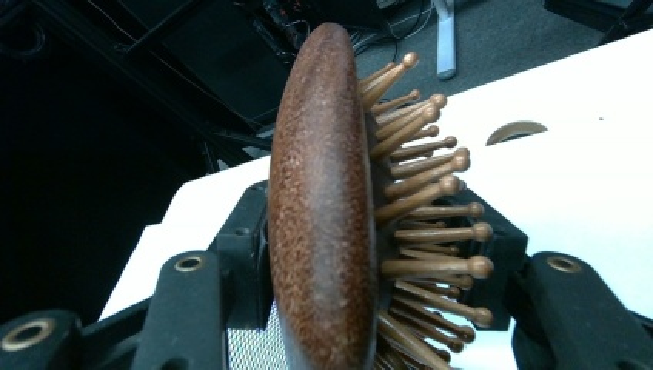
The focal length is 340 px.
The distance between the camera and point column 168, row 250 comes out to 47.2 centimeters.
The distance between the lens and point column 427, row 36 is 149.0 centimeters.
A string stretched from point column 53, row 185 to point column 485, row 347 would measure 137.8 centimeters.
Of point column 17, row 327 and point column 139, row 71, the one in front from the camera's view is point column 17, row 327.
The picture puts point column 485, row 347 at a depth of 19.7 centimeters.
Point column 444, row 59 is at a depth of 127.9 centimeters.
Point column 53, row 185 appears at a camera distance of 112.2 centimeters.
